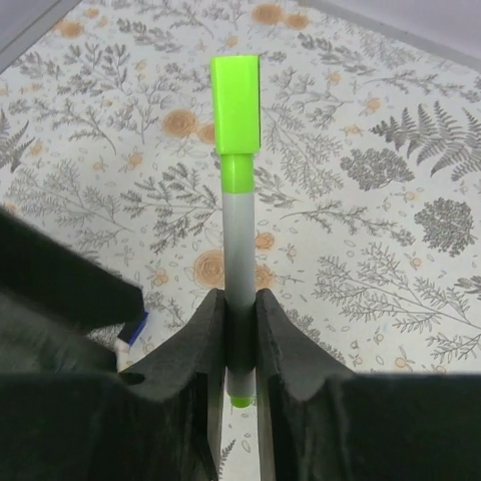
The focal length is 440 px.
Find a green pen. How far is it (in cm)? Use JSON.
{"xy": [233, 69], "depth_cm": 10.6}
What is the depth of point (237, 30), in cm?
54.8
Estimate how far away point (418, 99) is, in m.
0.488
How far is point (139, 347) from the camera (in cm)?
38.9
